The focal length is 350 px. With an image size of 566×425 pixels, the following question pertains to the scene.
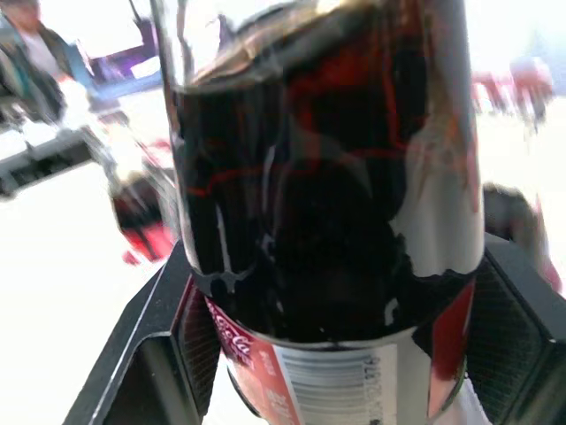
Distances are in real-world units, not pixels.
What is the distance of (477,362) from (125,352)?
6.5 centimetres

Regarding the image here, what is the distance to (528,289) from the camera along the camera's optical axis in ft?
0.199

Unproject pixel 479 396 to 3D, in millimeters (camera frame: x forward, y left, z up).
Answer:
(66, -39, -36)

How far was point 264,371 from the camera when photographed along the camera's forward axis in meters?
0.061

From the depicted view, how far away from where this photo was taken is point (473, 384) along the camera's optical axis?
0.068m

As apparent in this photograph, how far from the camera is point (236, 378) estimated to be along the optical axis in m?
0.070

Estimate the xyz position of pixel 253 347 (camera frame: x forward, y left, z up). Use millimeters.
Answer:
(60, 4, -24)

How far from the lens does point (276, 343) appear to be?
5.7cm

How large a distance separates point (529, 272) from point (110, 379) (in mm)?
75

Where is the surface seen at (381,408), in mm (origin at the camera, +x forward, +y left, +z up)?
(61, -18, -36)

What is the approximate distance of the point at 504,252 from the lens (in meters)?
0.068

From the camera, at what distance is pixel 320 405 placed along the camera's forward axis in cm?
6.1

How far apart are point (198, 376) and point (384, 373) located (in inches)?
1.32

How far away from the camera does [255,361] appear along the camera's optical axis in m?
0.062

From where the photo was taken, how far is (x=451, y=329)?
6.1cm

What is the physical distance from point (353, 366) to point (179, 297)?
0.033 metres

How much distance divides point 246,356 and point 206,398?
0.045 feet

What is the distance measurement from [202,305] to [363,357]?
0.031 meters
